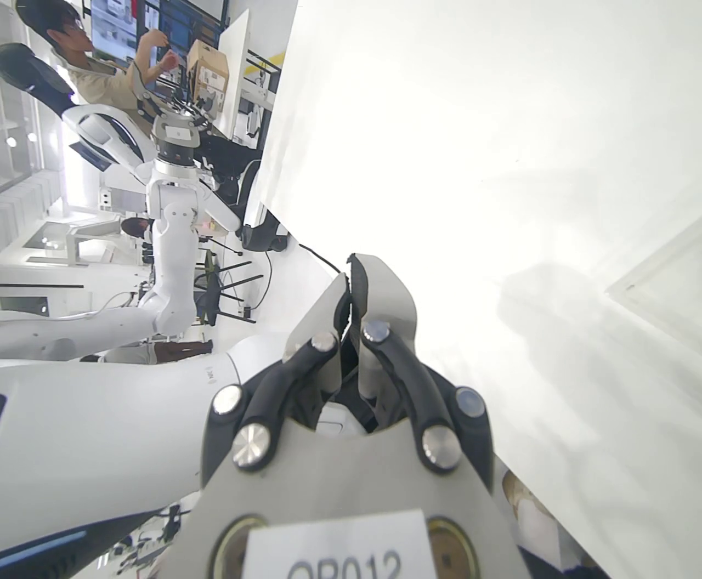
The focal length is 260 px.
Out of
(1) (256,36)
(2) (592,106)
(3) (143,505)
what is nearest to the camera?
(2) (592,106)

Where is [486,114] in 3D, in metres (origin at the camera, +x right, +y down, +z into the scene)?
(0.121, -0.149, 0.225)

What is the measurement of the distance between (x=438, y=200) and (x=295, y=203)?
1.107 feet

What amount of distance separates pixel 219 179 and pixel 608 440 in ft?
10.353

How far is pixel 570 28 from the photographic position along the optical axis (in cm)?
18.1

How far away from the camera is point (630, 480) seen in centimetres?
14.6

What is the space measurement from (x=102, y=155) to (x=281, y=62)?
172.4 cm

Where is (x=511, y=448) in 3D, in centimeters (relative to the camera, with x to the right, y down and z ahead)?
(12.4, 13.5, 19.4)

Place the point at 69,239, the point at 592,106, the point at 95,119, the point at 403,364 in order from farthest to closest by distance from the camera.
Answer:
the point at 69,239 → the point at 95,119 → the point at 592,106 → the point at 403,364

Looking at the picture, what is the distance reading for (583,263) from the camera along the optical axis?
16.9 centimetres

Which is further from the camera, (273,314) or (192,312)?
(273,314)

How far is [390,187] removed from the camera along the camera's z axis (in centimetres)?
31.2

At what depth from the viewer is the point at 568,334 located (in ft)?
0.568

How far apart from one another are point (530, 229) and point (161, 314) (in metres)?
0.772

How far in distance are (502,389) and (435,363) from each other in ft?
0.204

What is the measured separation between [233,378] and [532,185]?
19.69 inches

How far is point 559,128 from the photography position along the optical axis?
0.184 meters

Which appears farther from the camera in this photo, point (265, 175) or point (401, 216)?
point (265, 175)

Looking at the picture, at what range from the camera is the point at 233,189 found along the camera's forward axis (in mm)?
2572

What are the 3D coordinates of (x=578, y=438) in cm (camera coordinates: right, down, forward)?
(15.0, 10.8, 16.5)

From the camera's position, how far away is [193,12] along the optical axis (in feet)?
10.416

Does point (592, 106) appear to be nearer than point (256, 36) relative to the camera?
Yes

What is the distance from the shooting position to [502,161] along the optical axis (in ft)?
0.699
